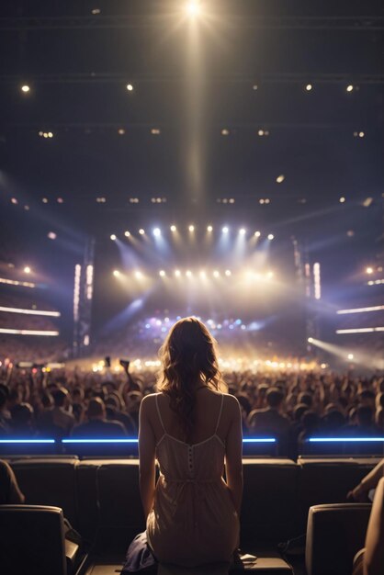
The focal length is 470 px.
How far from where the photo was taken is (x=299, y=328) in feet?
92.4

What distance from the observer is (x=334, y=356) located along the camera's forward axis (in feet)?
82.5

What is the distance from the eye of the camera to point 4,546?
251cm

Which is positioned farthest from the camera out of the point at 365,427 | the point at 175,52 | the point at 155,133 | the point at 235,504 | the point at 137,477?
the point at 155,133

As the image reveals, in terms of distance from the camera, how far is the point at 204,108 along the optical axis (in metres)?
12.5

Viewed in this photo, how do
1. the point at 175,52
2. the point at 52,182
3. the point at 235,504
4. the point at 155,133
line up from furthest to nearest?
the point at 52,182 → the point at 155,133 → the point at 175,52 → the point at 235,504

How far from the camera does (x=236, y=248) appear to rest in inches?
1078

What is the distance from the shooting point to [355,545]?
2598mm

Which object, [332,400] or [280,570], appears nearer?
[280,570]

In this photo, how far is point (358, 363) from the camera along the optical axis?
80.1 feet

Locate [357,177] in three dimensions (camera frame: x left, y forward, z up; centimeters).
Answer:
(-536, 1523, 355)

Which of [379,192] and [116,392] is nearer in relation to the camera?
[116,392]

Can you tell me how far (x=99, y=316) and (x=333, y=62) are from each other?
815 inches

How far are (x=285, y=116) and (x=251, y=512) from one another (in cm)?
1185

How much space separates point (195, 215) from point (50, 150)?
21.0ft

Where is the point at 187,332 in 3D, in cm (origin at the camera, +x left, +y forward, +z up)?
(2, 248, -24)

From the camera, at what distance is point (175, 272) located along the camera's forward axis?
29250 millimetres

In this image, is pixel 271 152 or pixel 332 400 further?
pixel 271 152

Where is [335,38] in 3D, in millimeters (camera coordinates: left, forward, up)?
(-2965, 9719, 5144)

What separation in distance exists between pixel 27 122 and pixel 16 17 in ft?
14.7

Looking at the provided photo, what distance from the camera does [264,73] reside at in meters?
10.6

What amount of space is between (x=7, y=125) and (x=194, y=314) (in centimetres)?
1732

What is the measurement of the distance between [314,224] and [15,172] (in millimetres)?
13110
